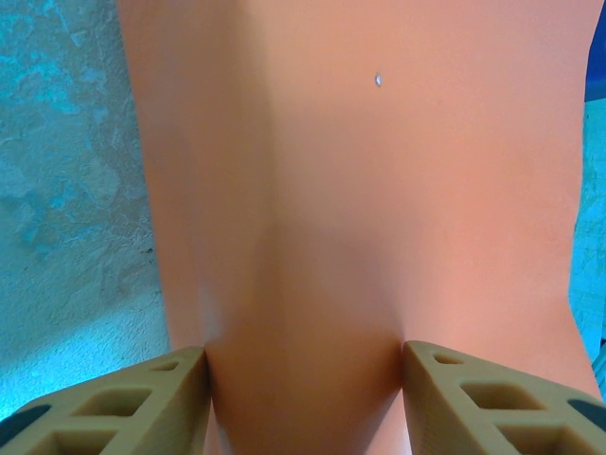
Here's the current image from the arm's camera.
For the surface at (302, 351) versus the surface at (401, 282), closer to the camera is the surface at (302, 351).
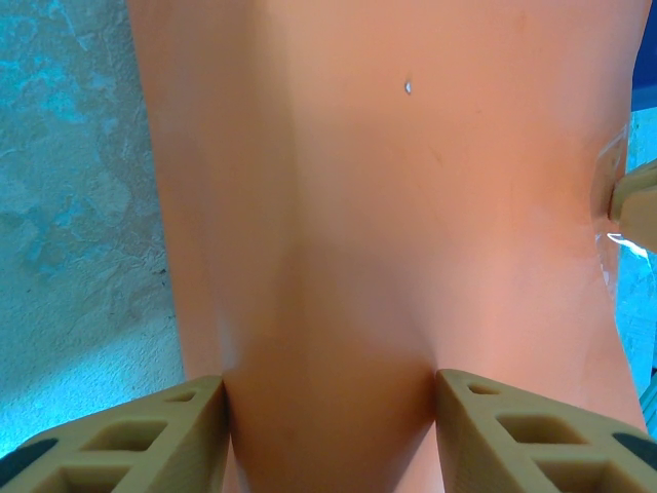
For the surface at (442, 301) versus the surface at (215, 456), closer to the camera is the surface at (215, 456).
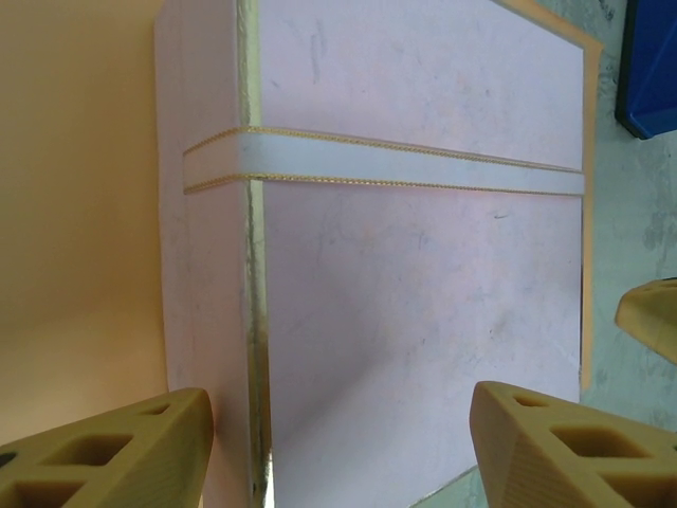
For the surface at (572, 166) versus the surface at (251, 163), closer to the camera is the surface at (251, 163).
